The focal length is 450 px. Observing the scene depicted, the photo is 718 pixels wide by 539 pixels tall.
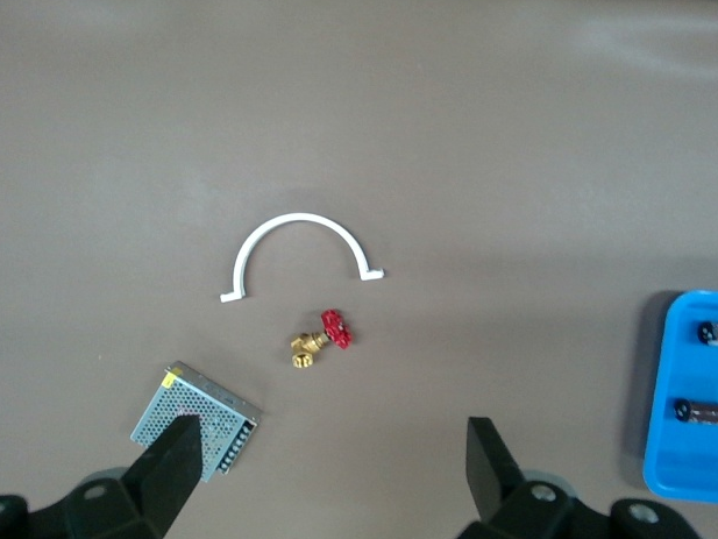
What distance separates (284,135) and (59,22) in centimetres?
30.1

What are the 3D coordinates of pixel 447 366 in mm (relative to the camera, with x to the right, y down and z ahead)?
(113, 124, 575)

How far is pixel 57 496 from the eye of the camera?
0.59 metres

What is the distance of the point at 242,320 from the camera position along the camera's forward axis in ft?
1.88

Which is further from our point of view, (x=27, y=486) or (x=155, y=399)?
(x=27, y=486)

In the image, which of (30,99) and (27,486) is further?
(27,486)

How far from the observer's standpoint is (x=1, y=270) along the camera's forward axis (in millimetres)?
567

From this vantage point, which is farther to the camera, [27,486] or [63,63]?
[27,486]

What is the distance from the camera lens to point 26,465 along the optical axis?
1.927 feet

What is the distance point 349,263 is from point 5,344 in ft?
1.49

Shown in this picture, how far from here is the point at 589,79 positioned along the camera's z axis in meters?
0.55

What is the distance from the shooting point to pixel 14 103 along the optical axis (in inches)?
21.72

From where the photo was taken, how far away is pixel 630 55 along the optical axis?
0.55 metres

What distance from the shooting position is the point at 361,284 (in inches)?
22.34

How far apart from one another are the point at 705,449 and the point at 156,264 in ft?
2.46

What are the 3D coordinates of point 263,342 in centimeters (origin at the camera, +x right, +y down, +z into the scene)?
(-12.1, 9.3, 57.4)

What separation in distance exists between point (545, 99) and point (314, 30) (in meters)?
0.29

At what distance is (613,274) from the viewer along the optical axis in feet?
1.85

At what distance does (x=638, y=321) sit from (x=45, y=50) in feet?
2.65

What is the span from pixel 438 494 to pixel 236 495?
265 mm

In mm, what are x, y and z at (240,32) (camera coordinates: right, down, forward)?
(-143, -287, 544)
